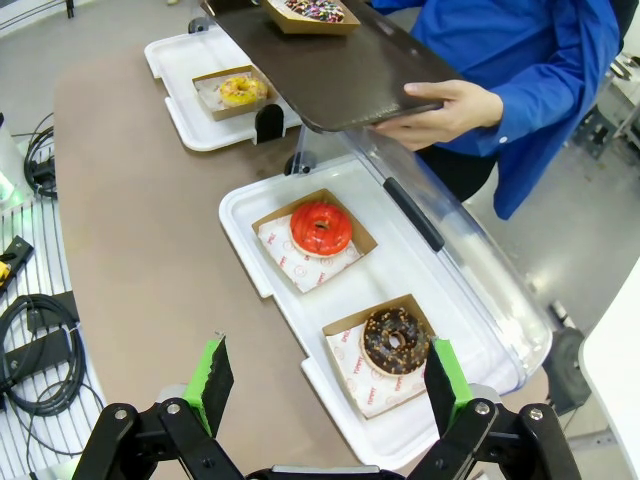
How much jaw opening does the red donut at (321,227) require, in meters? 0.088 m.
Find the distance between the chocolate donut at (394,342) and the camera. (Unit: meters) 0.459 m.
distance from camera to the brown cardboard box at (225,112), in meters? 0.642 m.
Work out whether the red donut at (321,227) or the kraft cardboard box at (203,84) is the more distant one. The kraft cardboard box.
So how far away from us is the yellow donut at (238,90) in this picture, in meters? 0.672 m.
